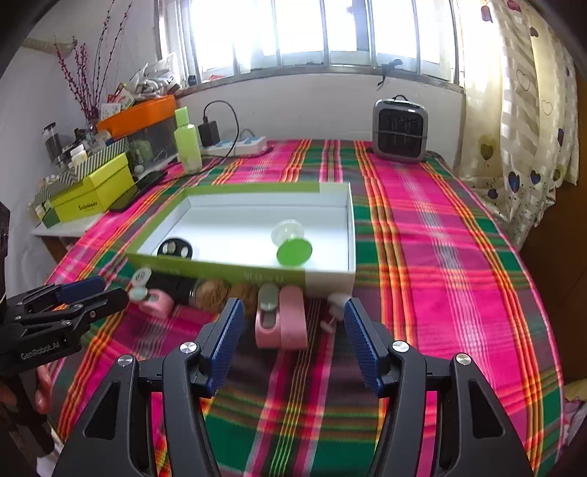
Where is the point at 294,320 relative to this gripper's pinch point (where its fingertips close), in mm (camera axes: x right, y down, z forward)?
(1, 15, 20)

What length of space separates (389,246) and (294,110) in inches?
21.82

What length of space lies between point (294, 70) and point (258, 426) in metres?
0.745

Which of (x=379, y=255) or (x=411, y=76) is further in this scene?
(x=411, y=76)

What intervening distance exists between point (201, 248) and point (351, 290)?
0.175 meters

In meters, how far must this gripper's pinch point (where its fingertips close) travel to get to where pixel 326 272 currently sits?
0.044

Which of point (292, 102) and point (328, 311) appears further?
point (292, 102)

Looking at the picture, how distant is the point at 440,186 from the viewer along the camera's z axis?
13.07 inches

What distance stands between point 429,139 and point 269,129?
508mm

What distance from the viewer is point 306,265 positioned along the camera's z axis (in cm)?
21.6

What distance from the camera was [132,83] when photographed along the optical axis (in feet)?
1.337

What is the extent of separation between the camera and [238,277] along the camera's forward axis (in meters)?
0.183

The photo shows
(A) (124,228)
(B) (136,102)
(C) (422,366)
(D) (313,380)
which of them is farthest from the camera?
(B) (136,102)

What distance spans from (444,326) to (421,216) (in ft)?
0.542

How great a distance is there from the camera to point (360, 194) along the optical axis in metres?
0.314

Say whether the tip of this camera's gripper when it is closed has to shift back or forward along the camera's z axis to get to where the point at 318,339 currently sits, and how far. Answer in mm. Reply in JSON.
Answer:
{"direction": "forward", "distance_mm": 29}

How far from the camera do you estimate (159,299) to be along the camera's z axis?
0.175 meters

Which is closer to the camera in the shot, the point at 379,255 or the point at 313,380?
the point at 313,380

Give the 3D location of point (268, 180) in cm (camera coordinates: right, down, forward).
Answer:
(-4.0, -11.2, 37.3)

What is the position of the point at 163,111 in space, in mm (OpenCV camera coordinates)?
(-396, -417, 523)

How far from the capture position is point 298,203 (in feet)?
0.965

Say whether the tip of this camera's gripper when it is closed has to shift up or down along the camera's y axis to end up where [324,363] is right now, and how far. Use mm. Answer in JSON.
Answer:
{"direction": "down", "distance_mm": 46}

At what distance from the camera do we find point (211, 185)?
304mm

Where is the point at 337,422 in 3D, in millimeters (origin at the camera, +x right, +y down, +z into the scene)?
(29, 112, 109)

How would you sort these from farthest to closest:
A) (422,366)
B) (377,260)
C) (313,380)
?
(377,260), (313,380), (422,366)

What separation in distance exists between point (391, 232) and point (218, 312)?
20.1 cm

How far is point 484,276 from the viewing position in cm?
17.6
